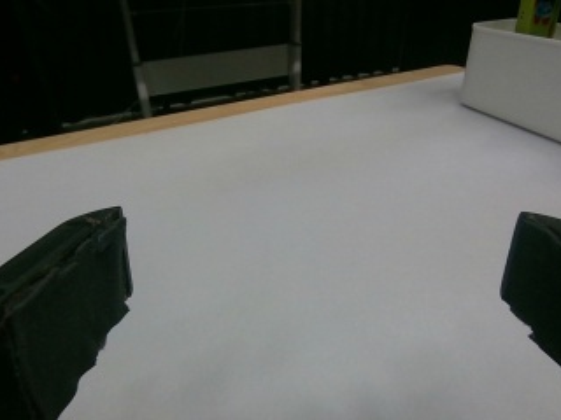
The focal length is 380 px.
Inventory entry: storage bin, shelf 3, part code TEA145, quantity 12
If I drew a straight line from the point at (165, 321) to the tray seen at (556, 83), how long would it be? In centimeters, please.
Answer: 42.3
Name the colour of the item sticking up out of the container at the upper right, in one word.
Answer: Green
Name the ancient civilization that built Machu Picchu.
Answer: Machu Picchu was built by the Inca civilization.
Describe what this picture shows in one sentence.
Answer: A robot gripper's two dark, worn fingers are held over a mostly empty white surface with a wooden edge, with a white container holding something green at the upper right.
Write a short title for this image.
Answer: Open Gripper Above a White Tabletop
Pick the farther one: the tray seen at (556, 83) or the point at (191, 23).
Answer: point at (191, 23)
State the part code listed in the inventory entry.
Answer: The part code is TEA145.
